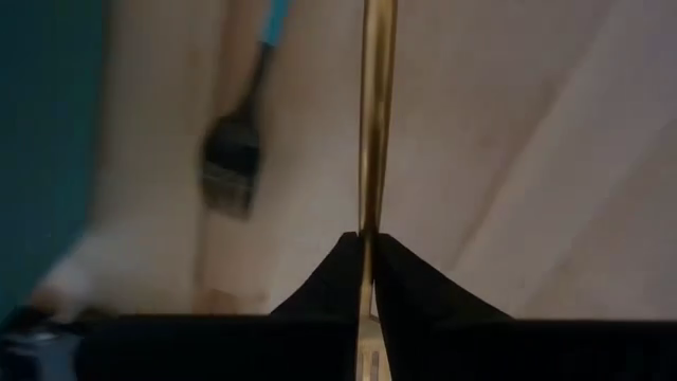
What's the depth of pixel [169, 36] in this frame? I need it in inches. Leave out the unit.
5.5
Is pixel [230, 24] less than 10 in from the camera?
yes
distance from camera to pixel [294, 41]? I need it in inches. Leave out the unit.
5.3
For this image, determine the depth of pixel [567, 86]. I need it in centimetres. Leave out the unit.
13.1
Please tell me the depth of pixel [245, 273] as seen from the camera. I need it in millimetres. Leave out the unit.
197
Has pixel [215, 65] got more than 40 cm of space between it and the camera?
no
